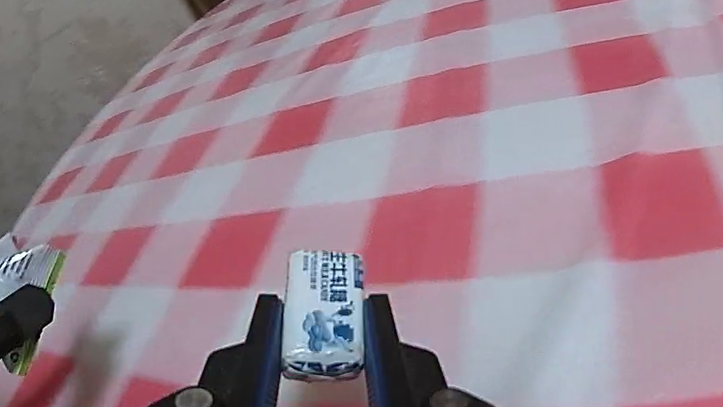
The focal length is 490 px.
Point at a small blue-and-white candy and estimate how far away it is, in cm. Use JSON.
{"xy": [323, 314], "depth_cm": 11.3}
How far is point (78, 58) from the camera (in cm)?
103.7
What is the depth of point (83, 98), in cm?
108.8
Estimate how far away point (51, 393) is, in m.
0.24
